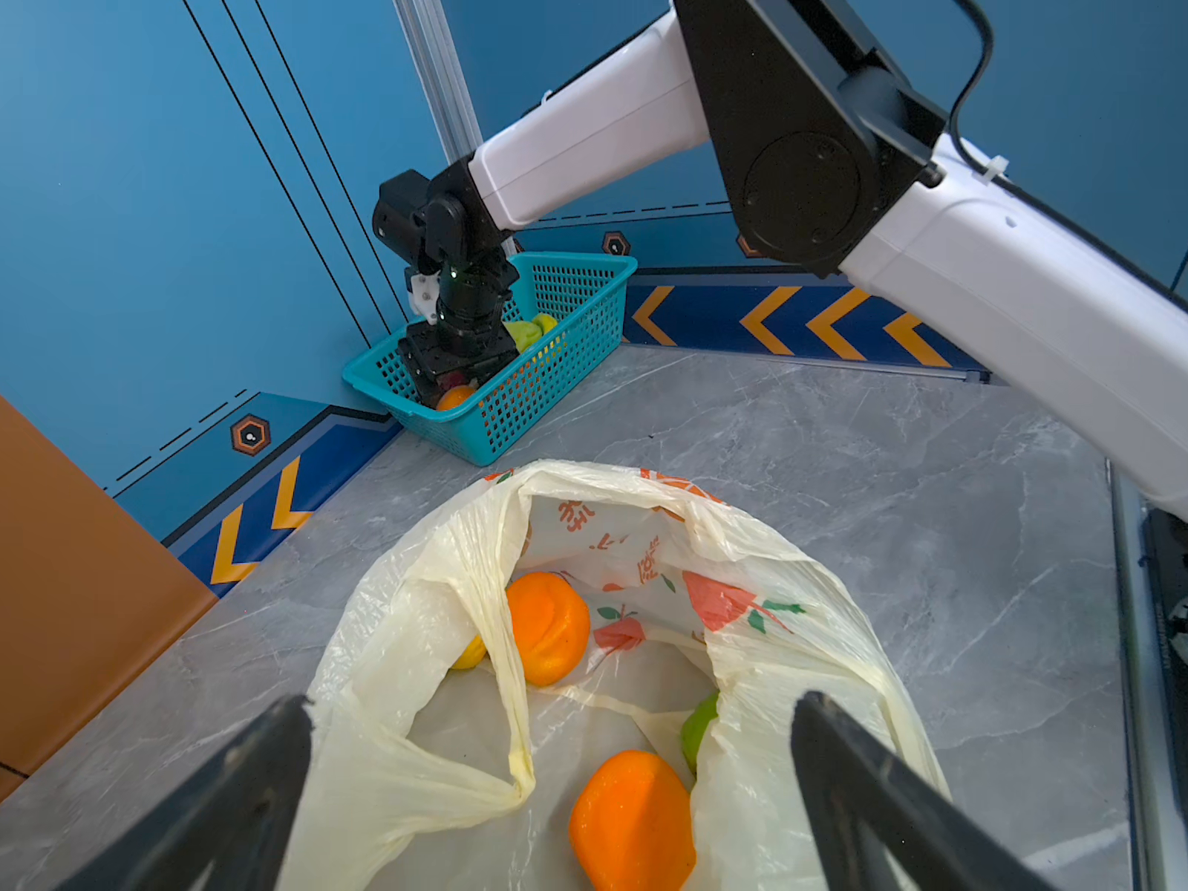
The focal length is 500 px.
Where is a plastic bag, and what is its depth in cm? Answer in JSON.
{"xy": [715, 607], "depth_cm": 26.3}
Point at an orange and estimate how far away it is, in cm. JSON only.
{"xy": [547, 607], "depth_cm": 37.1}
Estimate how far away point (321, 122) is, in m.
0.602
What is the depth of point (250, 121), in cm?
54.5
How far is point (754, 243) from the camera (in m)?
0.248
